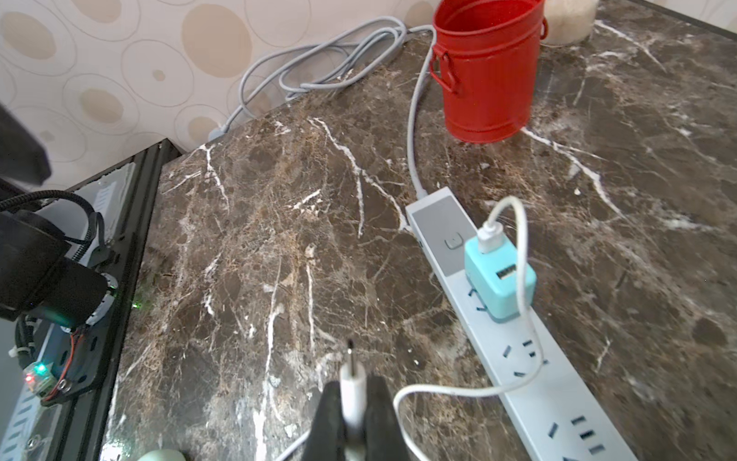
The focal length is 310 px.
(1) Give the depth of the point at <235, 351> relative to the camera.
A: 293 mm
B: 136 mm
Solution: A
(2) Report the depth value at the point at <459, 1>.
A: 304 mm
B: 633 mm
Solution: A
(3) Tell me the distance between the camera and the point at <226, 19>.
A: 464 mm
B: 781 mm
Solution: A
(4) From the camera, how far is the point at <64, 445>?
A: 290 mm
B: 465 mm
Solution: A
(5) In this picture, how far from the camera is the point at <341, 299>?
A: 143 mm
B: 70 mm
C: 290 mm
Solution: C
